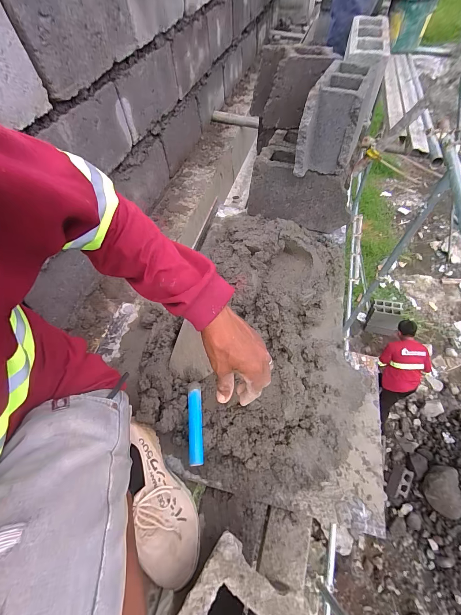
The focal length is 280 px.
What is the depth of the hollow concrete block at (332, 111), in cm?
75.6
